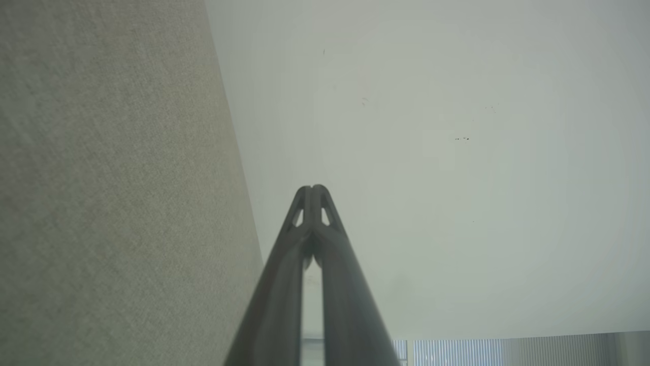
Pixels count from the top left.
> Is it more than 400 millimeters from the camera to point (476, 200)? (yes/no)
Yes.
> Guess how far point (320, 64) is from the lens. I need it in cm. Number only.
52.2
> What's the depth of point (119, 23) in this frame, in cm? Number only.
16.2
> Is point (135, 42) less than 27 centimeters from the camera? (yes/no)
Yes.
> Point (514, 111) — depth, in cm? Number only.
55.8
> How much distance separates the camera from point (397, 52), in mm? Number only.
510
